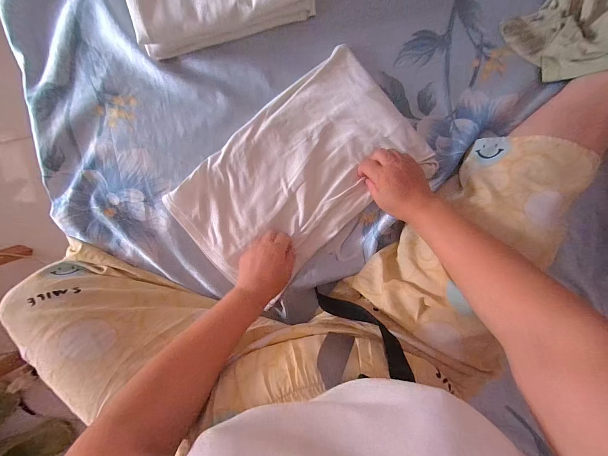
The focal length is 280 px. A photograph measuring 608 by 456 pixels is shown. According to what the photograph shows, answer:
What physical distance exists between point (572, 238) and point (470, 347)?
12.82 inches

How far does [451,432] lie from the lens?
20.9cm

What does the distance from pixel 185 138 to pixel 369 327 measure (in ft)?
1.349

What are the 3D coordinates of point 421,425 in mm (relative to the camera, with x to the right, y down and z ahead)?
(90, 152, 218)

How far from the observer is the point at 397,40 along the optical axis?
0.473 meters

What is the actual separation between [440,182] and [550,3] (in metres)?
0.339

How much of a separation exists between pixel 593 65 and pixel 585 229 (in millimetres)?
266

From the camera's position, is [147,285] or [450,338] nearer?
[450,338]

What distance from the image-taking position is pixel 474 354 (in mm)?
364

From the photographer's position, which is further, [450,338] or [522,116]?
[522,116]

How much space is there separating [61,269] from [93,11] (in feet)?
1.320

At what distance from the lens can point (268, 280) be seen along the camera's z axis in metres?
0.412

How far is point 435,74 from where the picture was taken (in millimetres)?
479

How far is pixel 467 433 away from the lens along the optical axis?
0.209 m

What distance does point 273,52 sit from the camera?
0.460 m

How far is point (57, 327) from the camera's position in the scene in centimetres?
38.6

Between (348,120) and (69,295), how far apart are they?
49.9cm

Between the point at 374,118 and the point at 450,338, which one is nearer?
the point at 450,338

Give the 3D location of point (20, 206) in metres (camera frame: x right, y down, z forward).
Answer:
(-1.214, -0.090, 1.214)

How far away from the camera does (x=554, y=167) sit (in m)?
0.398

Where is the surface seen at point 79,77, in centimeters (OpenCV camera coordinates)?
(-35.6, -23.9, 44.9)
